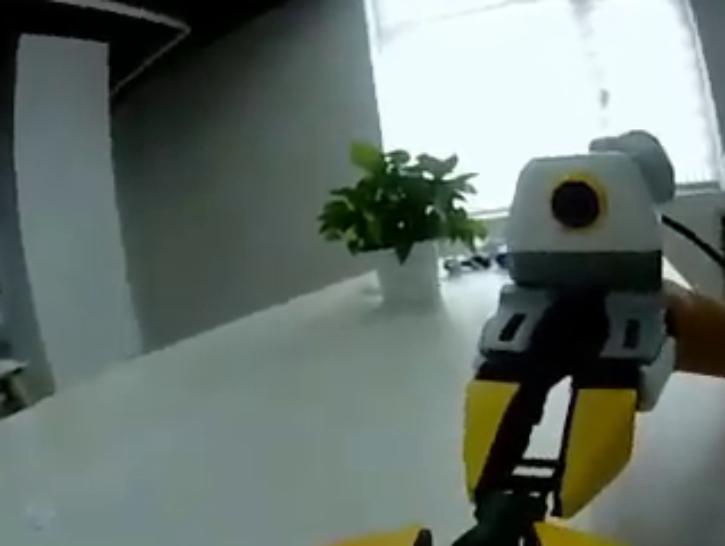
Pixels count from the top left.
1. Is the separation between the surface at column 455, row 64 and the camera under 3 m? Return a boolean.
true
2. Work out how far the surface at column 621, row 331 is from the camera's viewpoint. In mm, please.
Roughly 187 mm from the viewpoint.
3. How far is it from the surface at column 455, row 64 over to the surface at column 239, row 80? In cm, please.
It comes to 141.0 cm.
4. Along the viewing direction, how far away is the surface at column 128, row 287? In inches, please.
Close to 115.5 in.
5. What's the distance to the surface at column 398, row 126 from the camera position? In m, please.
I'd estimate 2.610 m.
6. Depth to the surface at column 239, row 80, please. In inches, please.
About 115.2 in.
